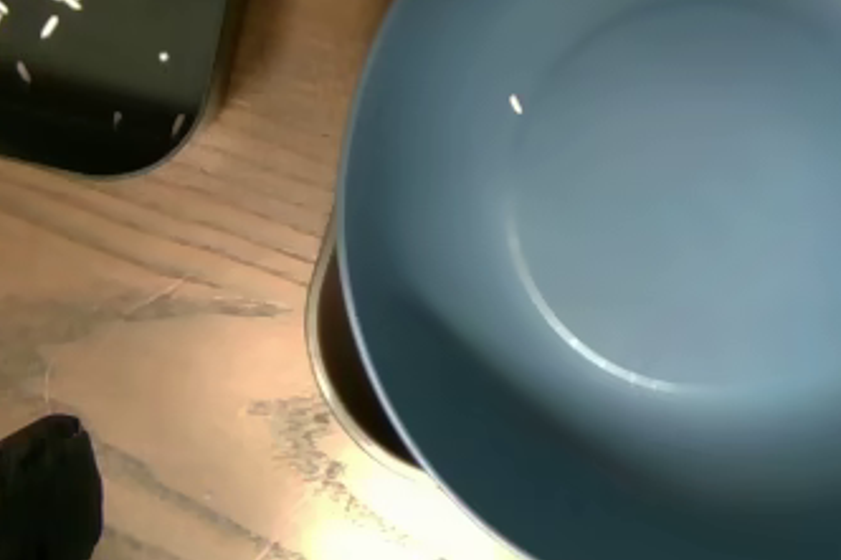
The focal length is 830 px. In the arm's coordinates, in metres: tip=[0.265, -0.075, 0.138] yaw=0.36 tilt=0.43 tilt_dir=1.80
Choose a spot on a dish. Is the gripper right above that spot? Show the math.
Dish: pixel (515, 102)
Going straight down, the gripper lands at: (447, 272)
Error right in the picture ≈ 0.020 m
Error up in the picture ≈ 0.047 m
Picture right, in the arm's axes = (cos(yaw), sin(yaw)) = (cos(0.36), sin(0.36)) = (0.936, 0.352)
Picture up, in the arm's axes = (-sin(yaw), cos(yaw)) = (-0.352, 0.936)
Move = error right × picture right + error up × picture up = 0.020 × (0.936, 0.352) + 0.047 × (-0.352, 0.936) = (0.002, 0.051) m
Target = tip + move = (0.265, -0.075) + (0.002, 0.051) = (0.267, -0.024) m
Distance to move = √(0.002² + 0.051²) = 0.051 m
Lined up (within 0.02 m)? 0.051 ≥ 0.02, so no
